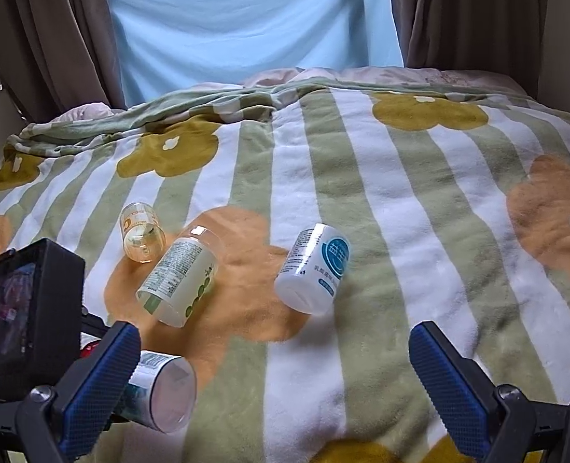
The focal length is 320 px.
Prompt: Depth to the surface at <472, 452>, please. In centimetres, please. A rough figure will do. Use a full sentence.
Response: The surface at <472, 452> appears at a camera distance of 6 cm.

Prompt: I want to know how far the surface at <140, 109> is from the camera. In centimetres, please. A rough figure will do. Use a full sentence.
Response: The camera sees the surface at <140, 109> at a depth of 76 cm.

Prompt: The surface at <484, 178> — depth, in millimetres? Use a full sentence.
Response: In this image, the depth of the surface at <484, 178> is roughly 420 mm.

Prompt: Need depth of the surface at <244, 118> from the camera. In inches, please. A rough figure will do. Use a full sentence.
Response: In camera coordinates, the surface at <244, 118> has a depth of 27 in.

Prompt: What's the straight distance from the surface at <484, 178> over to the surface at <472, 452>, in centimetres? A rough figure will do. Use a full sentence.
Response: Measured point to point, the surface at <484, 178> and the surface at <472, 452> are 46 cm apart.

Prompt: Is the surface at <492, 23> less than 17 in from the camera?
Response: no

